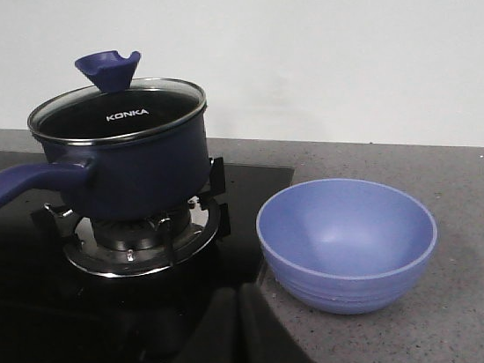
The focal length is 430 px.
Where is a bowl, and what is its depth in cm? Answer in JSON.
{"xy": [348, 244], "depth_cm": 43.5}
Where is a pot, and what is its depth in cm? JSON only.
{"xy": [127, 152], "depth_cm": 37.1}
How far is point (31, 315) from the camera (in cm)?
40.0
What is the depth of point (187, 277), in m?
0.430
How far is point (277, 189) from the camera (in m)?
0.560
